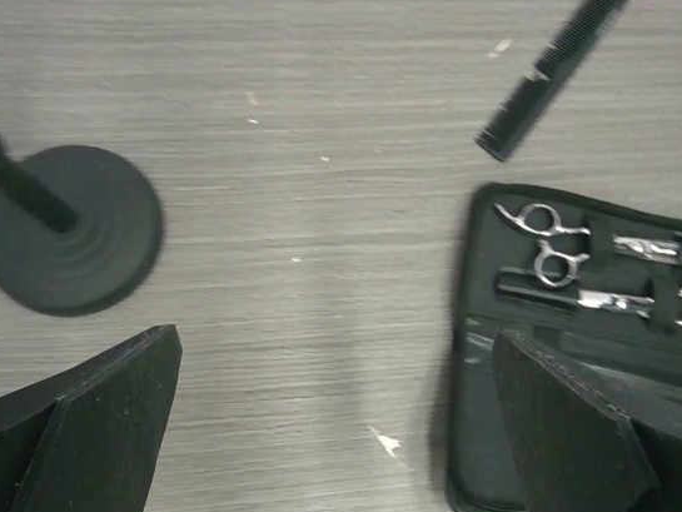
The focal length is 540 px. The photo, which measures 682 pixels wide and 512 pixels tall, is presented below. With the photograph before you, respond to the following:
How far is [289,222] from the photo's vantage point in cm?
35.5

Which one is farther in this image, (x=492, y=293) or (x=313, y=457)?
(x=492, y=293)

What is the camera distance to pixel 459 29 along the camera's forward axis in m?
0.40

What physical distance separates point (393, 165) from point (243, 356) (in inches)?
6.34

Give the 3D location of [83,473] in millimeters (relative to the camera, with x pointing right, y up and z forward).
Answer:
(-45, -38, 93)

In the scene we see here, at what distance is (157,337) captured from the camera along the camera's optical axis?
0.433 feet

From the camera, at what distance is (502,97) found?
1.284 ft

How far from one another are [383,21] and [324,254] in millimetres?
182

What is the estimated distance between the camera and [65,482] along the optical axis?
0.287 ft

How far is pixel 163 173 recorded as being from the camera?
35.7cm

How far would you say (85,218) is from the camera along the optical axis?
32.9cm

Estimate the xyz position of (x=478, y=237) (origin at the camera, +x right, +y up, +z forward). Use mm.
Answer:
(91, 12, 358)

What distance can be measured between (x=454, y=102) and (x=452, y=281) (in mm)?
131

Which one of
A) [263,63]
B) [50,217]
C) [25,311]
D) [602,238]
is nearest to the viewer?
[50,217]

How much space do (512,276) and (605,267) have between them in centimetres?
6.3

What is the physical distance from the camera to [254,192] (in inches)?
14.12

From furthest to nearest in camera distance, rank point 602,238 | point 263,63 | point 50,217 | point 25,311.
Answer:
point 263,63
point 602,238
point 25,311
point 50,217

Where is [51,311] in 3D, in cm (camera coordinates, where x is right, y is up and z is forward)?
(-17.3, -3.3, 32.1)

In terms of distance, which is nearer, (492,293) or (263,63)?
(492,293)

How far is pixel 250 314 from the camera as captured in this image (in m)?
0.34

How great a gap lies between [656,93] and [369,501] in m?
0.35

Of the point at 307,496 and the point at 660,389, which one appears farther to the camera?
the point at 660,389

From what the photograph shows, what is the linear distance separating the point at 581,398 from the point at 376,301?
0.829ft
